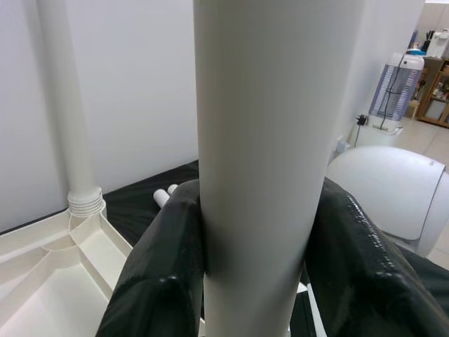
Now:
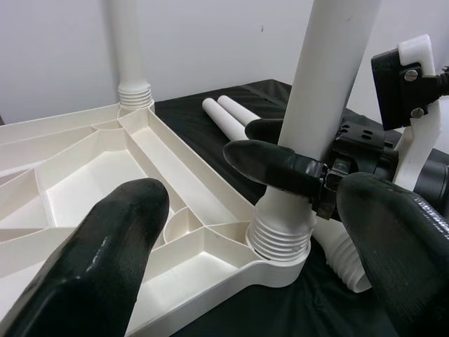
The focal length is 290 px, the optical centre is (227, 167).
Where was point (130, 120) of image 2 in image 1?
[82, 230]
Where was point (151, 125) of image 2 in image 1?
[104, 228]
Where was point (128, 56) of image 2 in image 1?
[76, 169]
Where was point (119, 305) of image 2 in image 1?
on the gripper
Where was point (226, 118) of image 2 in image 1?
hidden
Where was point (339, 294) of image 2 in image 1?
out of view
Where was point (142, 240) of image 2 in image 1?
on the gripper
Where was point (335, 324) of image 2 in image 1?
out of view
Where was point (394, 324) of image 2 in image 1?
on the gripper
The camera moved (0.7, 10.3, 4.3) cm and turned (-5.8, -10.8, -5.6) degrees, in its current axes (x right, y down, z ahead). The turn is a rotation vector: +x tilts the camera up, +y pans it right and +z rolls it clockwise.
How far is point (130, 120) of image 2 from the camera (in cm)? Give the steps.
Same point in image 1: (82, 230)
Lens distortion: small
With the camera's turn undone = (82, 230) rotated by (5.8, 10.8, 5.6) degrees = (143, 186)
Parallax in y = 186 - 120 = 66 px
Pixels from centre = 186 - 167 = 19 px
Depth = (focal length * move down - pixels from centre * move ahead) / parallax = (290 * 10.3 - 19 * 4.3) / 66 = (2987 - 81.7) / 66 = 2905.3 / 66 = 44.0 cm
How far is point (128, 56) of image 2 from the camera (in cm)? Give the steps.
Same point in image 1: (76, 169)
Lens distortion: small
With the camera's turn undone = (76, 169) rotated by (5.8, 10.8, 5.6) degrees = (141, 129)
Parallax in y = 129 - 56 = 73 px
Pixels from centre = 129 - 167 = -38 px
Depth = (focal length * move down - pixels from centre * move ahead) / parallax = (290 * 10.3 - (-38) * 4.3) / 73 = (2987 - (-163.4)) / 73 = 3150.4 / 73 = 43.2 cm
